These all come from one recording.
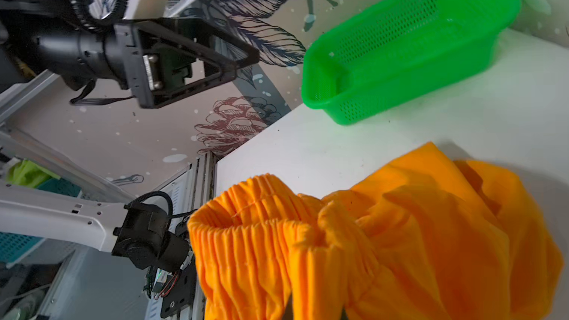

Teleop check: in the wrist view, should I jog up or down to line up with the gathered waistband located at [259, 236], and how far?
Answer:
1.0 centimeters up
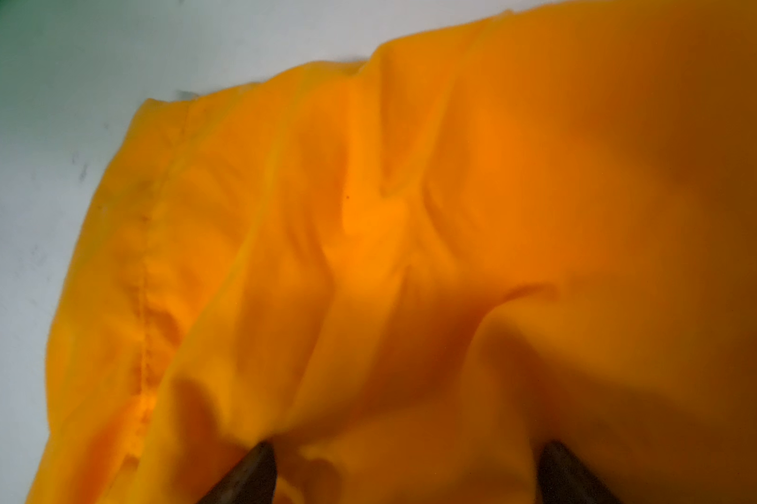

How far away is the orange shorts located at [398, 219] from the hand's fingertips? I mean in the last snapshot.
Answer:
approximately 6.6 centimeters
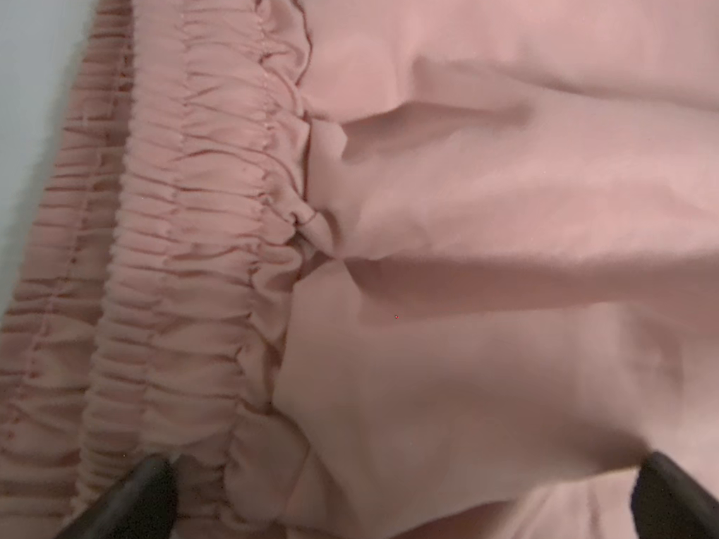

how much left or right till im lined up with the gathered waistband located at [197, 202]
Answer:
4.6 centimeters left
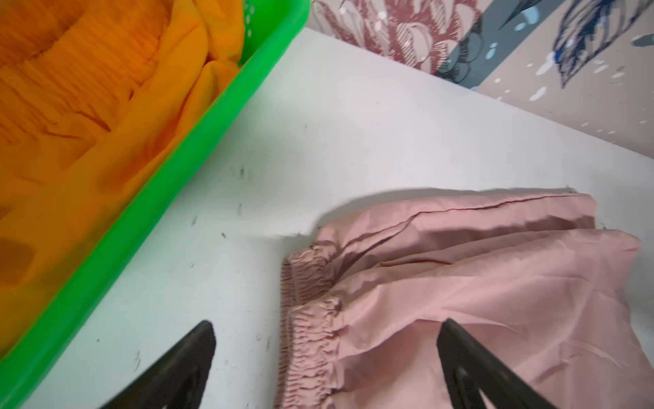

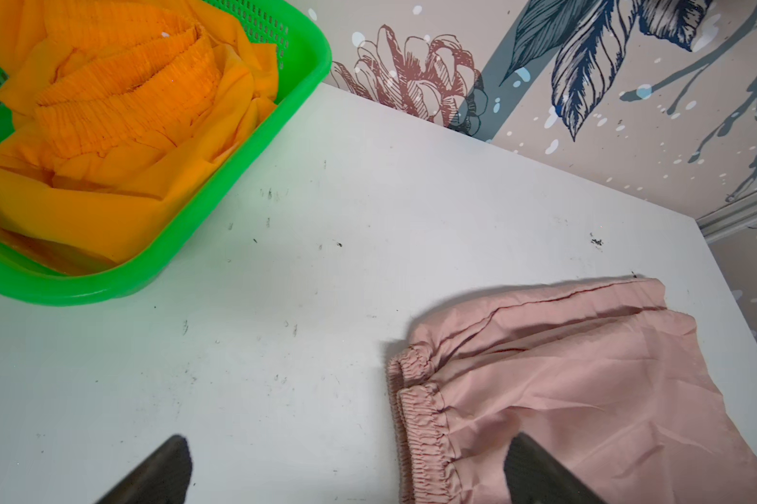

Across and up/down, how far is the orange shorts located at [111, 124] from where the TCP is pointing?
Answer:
20.8 centimeters left, 6.3 centimeters up
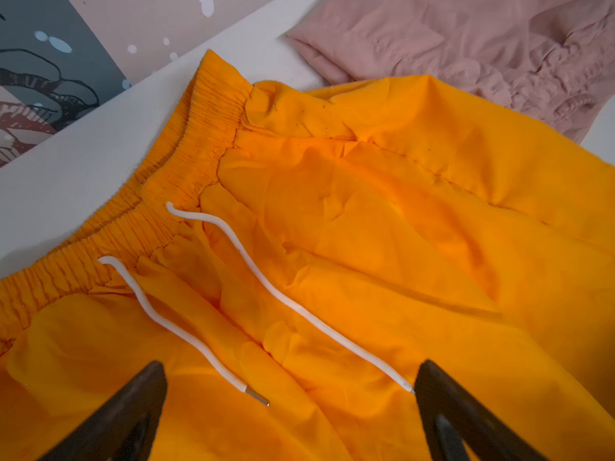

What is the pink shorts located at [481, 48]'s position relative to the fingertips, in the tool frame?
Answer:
18.9 centimeters right, 11.7 centimeters up, 22.9 centimeters forward
